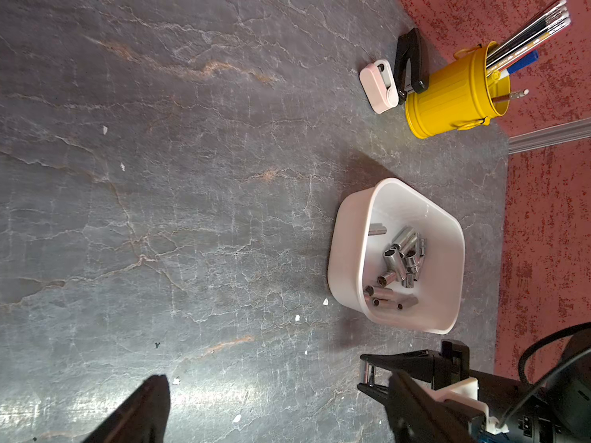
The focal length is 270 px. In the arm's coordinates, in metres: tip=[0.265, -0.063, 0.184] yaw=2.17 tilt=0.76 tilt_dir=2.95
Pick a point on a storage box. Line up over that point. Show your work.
Storage box: pixel (335, 263)
Going straight down, the gripper lands at: (168, 302)
Gap right in the picture ≈ 0.189 m
Gap up in the picture ≈ 0.027 m
Picture right, in the arm's axes = (cos(yaw), sin(yaw)) = (cos(2.17), sin(2.17)) = (-0.564, 0.826)
Picture up, in the arm's axes = (-sin(yaw), cos(yaw)) = (-0.826, -0.564)
Move = gap right × picture right + gap up × picture up = 0.189 × (-0.564, 0.826) + 0.027 × (-0.826, -0.564) = (-0.129, 0.141) m
Goal = tip + move = (0.265, -0.063) + (-0.129, 0.141) = (0.136, 0.078) m
Length of the move = √((-0.129)² + 0.141²) = 0.191 m
Lined up already (within 0.02 m)? 0.191 ≥ 0.02, so no
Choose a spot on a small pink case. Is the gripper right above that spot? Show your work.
Small pink case: pixel (377, 86)
Going straight down, the gripper lands at: (168, 302)
Gap right in the picture ≈ 0.270 m
Gap up in the picture ≈ 0.257 m
Picture right, in the arm's axes = (cos(yaw), sin(yaw)) = (cos(2.17), sin(2.17)) = (-0.564, 0.826)
Picture up, in the arm's axes = (-sin(yaw), cos(yaw)) = (-0.826, -0.564)
Move = gap right × picture right + gap up × picture up = 0.270 × (-0.564, 0.826) + 0.257 × (-0.826, -0.564) = (-0.365, 0.078) m
Goal = tip + move = (0.265, -0.063) + (-0.365, 0.078) = (-0.100, 0.015) m
Length of the move = √((-0.365)² + 0.078²) = 0.373 m
Lined up (within 0.02 m)? 0.373 ≥ 0.02, so no
